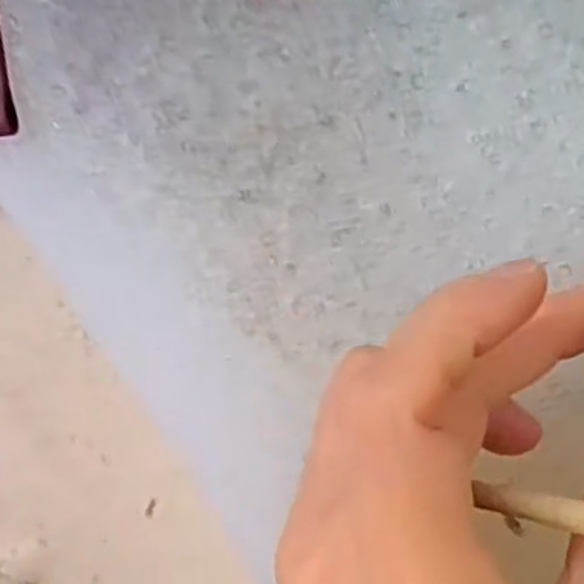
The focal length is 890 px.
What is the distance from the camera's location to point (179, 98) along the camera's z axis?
0.734 ft

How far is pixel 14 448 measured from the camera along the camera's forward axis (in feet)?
0.877

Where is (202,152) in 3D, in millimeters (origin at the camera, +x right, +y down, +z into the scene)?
(-20, -32, 222)

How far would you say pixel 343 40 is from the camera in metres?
0.211

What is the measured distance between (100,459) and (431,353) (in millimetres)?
146

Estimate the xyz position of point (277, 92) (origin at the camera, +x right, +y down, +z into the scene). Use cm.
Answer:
(-0.2, -4.5, 21.6)

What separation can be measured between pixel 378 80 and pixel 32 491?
152 mm

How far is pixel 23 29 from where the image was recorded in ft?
0.776

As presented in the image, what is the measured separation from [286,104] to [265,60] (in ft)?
0.036

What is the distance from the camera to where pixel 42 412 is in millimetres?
265

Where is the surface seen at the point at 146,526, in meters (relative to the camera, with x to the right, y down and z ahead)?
(-0.040, 0.066, 0.253)

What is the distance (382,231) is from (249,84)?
0.151 feet

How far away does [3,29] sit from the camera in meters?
0.237

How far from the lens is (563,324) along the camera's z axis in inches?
6.81

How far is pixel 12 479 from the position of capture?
0.268 meters

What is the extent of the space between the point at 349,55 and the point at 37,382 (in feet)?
0.423

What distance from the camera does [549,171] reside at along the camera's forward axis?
0.196 metres
